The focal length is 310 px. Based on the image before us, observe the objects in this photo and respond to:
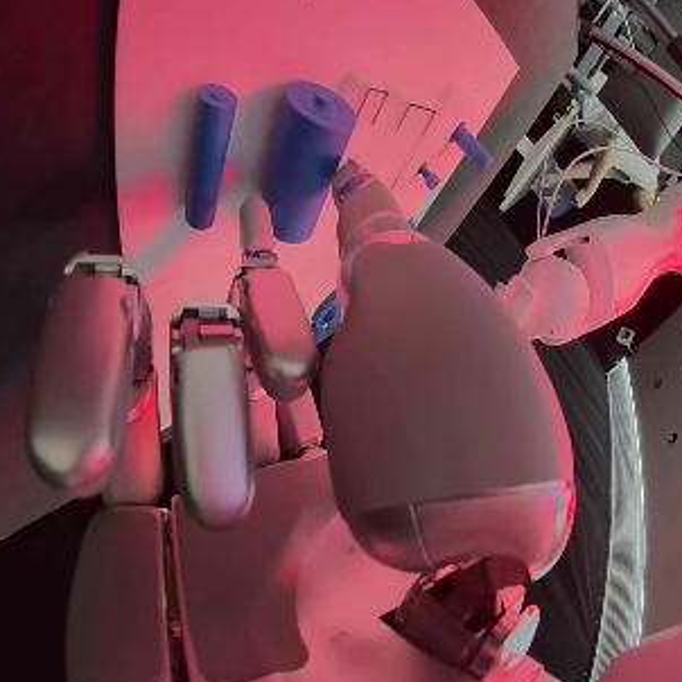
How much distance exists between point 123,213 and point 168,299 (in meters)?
0.07

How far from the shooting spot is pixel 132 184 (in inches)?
3.65

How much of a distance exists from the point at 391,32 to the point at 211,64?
9.7cm

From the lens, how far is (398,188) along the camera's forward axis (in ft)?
0.83

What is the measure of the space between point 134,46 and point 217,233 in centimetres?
9.5

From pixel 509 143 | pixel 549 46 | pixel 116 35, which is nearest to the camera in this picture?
pixel 116 35

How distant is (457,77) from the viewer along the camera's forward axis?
19.2 centimetres

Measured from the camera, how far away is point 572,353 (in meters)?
2.09

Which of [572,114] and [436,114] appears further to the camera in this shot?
[572,114]

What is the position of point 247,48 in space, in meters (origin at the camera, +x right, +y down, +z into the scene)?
(-0.034, -0.084, 0.085)

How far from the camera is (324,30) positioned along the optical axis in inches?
3.88

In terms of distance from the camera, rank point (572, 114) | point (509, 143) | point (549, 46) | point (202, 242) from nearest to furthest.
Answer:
1. point (202, 242)
2. point (549, 46)
3. point (509, 143)
4. point (572, 114)

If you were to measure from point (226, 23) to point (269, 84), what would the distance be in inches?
1.27

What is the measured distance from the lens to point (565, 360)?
1963mm

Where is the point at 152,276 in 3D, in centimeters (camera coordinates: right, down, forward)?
(-9.7, -2.4, 13.7)

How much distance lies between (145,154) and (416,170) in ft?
0.77

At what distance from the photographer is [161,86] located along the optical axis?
0.07m

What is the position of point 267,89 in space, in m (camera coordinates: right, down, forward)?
(-0.030, -0.082, 0.105)

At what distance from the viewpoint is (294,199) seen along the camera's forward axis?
136 mm

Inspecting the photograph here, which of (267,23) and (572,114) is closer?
(267,23)

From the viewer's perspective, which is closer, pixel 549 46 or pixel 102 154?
pixel 102 154

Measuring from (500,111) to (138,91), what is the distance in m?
0.42

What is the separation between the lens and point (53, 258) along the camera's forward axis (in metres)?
0.09
